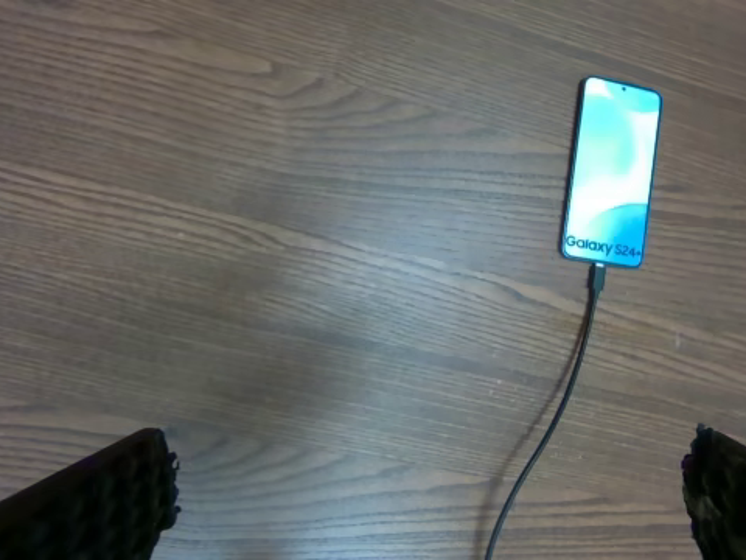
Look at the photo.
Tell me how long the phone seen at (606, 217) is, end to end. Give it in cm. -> 15.6 cm
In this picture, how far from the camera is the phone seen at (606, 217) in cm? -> 42.8 cm
